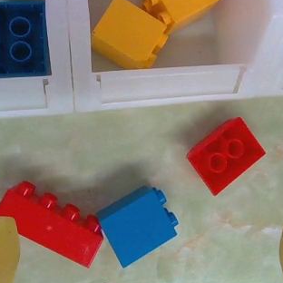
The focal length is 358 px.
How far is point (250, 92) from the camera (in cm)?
23.9
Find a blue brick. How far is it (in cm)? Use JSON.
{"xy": [139, 226], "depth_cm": 21.6}
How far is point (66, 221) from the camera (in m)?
0.210
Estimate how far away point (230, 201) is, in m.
0.261
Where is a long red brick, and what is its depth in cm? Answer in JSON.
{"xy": [48, 223], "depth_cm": 20.8}
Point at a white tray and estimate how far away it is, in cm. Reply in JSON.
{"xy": [163, 83], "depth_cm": 22.0}
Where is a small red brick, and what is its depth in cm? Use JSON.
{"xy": [225, 154], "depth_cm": 24.4}
